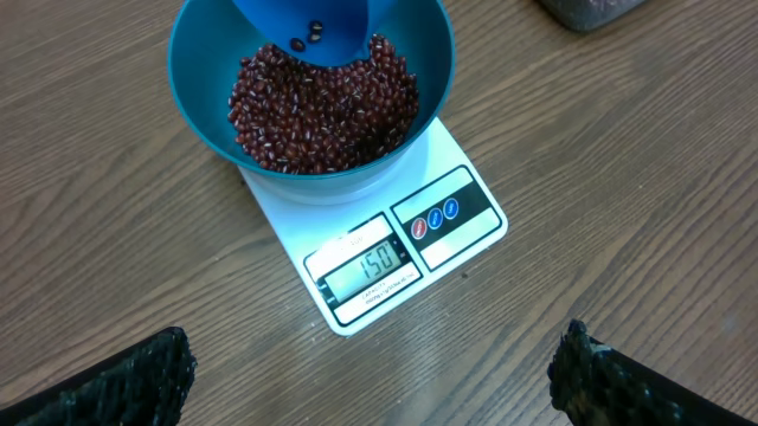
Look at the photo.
For the display at (377, 262), the width is 21 mm.
Measured in 3D, the distance from the small white scale at (377, 237) to the bright blue bowl at (214, 36) is 174 mm.
A ruler laid along the display at (377, 262) would read about 53 mm.
In camera coordinates, the bright blue bowl at (214, 36) has a depth of 253 mm.
